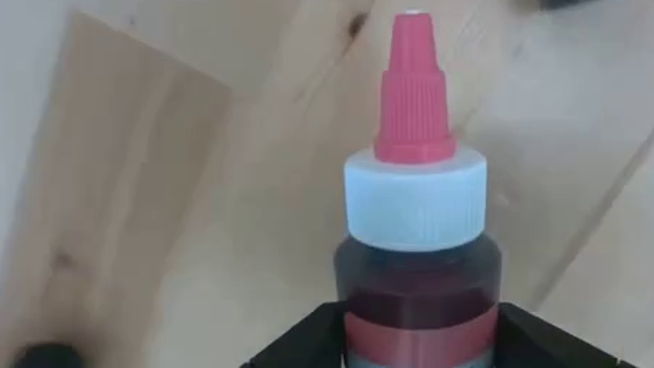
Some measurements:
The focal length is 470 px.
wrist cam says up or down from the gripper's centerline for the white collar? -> Move up in the image.
